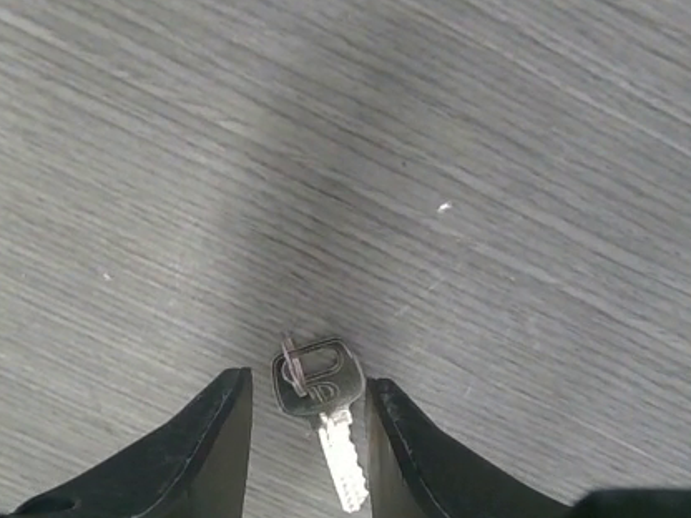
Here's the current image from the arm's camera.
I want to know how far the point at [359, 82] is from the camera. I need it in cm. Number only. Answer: 16.7
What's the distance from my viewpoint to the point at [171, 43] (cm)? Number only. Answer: 16.4
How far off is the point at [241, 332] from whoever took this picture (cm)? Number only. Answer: 17.6
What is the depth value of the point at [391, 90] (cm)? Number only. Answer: 16.8
